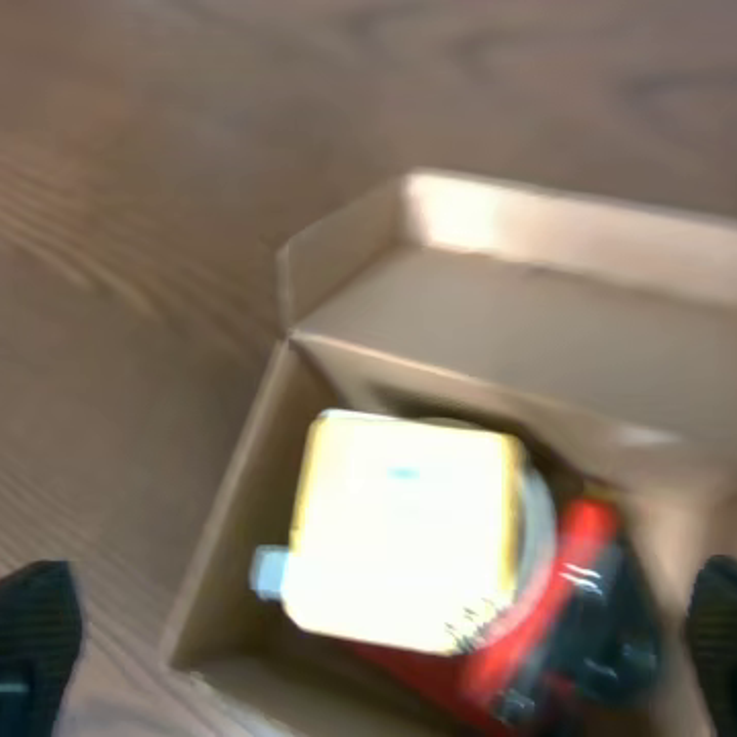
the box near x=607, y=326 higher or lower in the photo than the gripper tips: higher
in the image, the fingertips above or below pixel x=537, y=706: above
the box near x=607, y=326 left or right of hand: right
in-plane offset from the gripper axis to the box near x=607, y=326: 10.6 centimeters right, 4.3 centimeters down
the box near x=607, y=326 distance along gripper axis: 22.5 centimeters
